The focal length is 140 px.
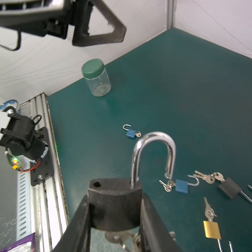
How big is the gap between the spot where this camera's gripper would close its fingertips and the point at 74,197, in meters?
0.325

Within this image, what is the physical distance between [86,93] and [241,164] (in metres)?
0.533

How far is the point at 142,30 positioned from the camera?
0.697 m

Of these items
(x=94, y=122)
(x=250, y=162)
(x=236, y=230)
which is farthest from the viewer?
(x=94, y=122)

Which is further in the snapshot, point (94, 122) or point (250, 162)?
point (94, 122)

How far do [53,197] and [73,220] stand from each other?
0.373m

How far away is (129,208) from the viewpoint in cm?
8.4

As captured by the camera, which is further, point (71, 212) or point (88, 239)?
point (71, 212)

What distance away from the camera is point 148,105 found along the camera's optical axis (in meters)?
0.486

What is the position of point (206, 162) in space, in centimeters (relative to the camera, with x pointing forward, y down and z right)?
(35.8, 8.0, 19.0)

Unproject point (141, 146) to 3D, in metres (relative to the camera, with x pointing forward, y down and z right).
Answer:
(0.084, 0.011, 0.009)

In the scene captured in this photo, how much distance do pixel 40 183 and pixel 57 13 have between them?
438 millimetres

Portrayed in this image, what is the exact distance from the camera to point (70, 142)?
46.4 cm

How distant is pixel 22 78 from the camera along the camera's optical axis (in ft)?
1.876

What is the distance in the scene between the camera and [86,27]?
17.5cm

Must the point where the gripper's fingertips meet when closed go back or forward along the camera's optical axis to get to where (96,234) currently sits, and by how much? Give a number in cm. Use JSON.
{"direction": "forward", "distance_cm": 22.0}

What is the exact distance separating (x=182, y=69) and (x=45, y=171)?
0.577m

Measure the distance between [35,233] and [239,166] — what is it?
1.622ft

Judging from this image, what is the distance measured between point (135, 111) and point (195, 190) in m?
0.263

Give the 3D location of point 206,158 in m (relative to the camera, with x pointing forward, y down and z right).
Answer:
(0.361, 0.073, 0.194)

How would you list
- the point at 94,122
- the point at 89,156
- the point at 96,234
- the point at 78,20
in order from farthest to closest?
the point at 94,122 → the point at 89,156 → the point at 96,234 → the point at 78,20

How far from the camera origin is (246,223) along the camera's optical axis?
0.940ft

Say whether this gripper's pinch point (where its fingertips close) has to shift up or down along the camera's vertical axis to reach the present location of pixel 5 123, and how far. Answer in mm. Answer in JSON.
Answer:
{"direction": "up", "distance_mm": 54}

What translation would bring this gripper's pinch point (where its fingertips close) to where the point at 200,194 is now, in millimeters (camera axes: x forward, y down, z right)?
(229, 90, 167)

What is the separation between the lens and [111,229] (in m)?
0.083

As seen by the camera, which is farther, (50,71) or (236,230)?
(50,71)

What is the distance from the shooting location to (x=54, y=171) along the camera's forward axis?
16.44 inches
